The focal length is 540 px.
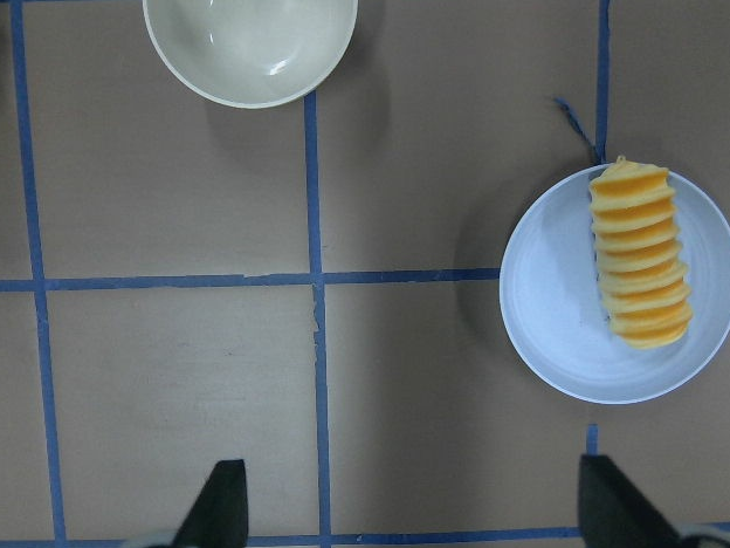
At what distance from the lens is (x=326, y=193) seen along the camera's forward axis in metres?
0.46

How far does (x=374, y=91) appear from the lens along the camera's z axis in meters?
0.45

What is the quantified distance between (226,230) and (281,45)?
158 millimetres

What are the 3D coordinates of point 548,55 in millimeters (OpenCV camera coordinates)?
(151, -181, 448)

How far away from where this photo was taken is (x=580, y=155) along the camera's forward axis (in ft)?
1.50

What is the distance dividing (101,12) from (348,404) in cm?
38.8

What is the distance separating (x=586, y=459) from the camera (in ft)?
0.46

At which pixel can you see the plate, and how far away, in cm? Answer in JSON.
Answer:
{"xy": [551, 307], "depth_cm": 46.8}

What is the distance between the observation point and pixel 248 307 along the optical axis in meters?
0.47

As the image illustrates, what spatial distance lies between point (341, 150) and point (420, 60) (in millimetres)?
98

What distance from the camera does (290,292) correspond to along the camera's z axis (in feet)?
1.54

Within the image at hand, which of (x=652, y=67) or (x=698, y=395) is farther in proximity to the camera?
(x=698, y=395)

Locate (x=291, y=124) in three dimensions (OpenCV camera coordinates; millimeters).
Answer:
(-61, -125, 454)

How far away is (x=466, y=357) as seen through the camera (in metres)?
0.48

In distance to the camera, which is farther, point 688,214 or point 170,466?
point 170,466

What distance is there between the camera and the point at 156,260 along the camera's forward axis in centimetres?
46.5

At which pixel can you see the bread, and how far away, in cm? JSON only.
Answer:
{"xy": [639, 255], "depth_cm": 41.5}

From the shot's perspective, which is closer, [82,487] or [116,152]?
[116,152]

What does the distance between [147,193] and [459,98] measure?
273mm
